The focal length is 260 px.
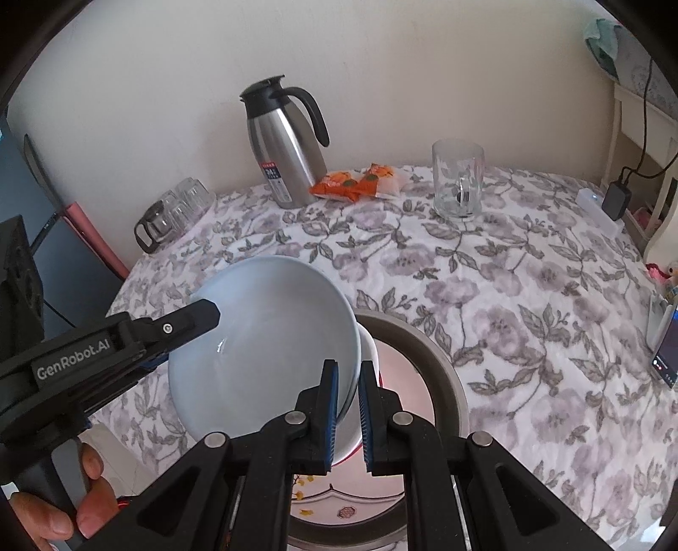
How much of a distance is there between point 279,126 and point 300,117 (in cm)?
4.6

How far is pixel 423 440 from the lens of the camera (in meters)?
0.06

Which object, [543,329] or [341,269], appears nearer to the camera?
[543,329]

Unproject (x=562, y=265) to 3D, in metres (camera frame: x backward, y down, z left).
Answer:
(-0.278, -0.048, -0.318)

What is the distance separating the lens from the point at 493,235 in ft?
1.12

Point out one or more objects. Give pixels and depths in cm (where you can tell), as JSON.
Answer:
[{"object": "charger", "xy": [617, 198]}, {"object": "steel thermos jug", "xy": [288, 152], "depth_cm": 42.1}, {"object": "glass mug", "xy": [458, 181]}, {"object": "flowered tablecloth", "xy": [530, 297], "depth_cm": 27.1}, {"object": "pale blue bowl", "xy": [270, 340], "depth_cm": 15.5}, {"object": "phone", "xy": [664, 346]}]

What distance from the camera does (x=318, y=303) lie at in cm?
14.3

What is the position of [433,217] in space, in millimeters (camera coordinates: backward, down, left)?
(-390, -132, -146)

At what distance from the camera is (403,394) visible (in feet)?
0.67

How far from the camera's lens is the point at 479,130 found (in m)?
0.41

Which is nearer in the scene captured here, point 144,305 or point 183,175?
point 144,305

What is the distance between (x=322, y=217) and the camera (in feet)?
1.52

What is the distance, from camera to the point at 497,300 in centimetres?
28.5

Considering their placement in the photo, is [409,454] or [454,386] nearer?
[409,454]

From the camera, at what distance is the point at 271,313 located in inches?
6.19

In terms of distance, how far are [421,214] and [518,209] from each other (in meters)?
0.18

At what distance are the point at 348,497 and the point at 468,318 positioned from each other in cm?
23.3

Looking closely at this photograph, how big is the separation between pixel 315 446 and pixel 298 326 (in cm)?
8.8
